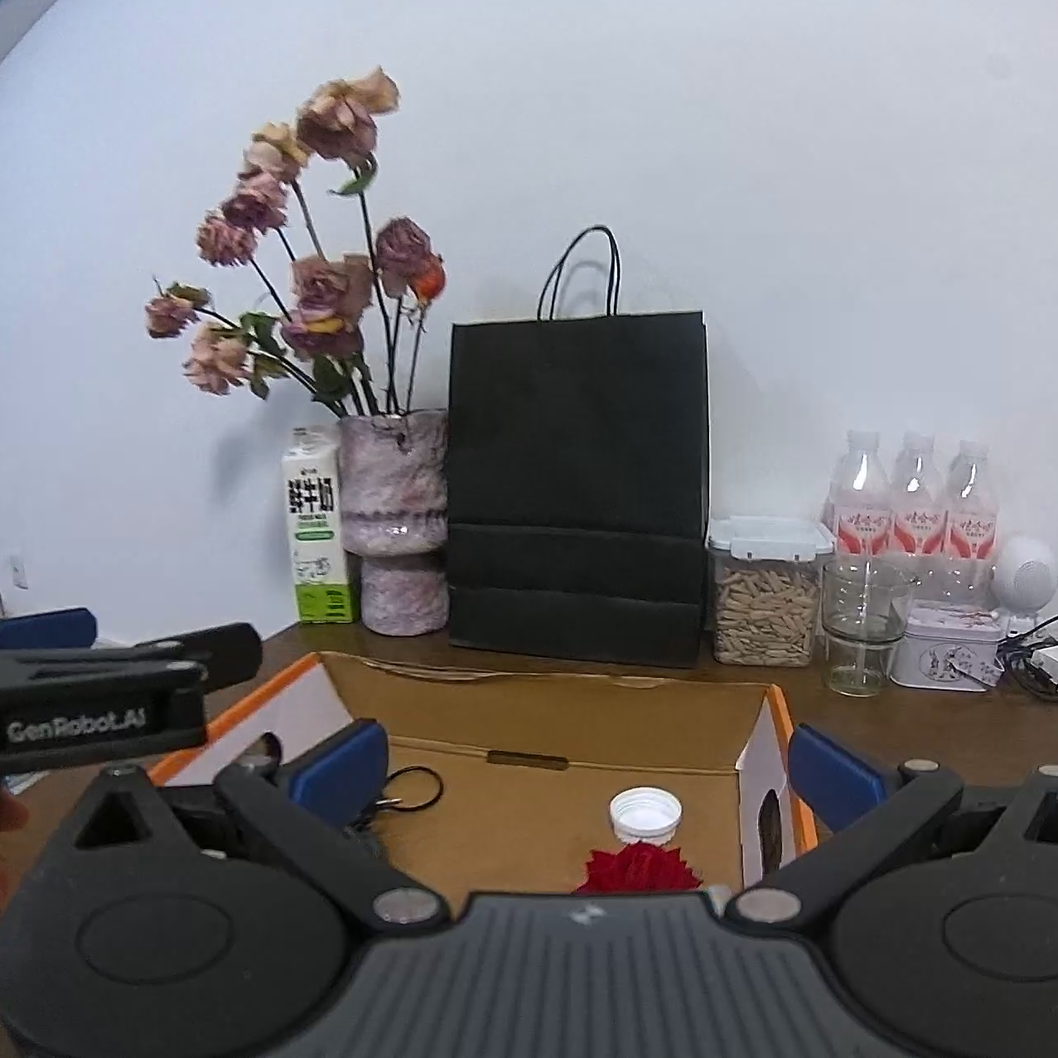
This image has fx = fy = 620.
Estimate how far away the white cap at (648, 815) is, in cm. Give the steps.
True size ≈ 4.3 cm
Endpoints: (608, 813), (682, 818)
Apparent size = sqrt((682 - 608)^2 + (818 - 813)^2) = 74 px
Distance = focal length * true size / apparent size = 620 * 4.3 / 74 = 36.0 cm
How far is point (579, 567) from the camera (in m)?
0.58
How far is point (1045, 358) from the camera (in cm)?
50.9
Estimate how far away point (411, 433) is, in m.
0.59
